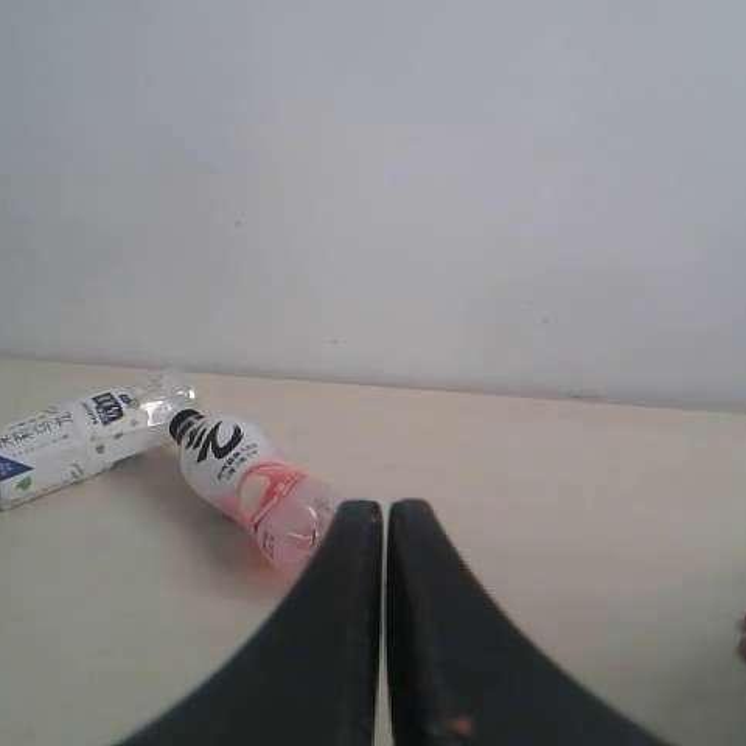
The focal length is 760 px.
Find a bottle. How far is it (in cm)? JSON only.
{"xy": [47, 451], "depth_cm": 60.2}
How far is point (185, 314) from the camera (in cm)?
79.3
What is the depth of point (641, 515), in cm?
62.2
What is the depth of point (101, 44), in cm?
66.4
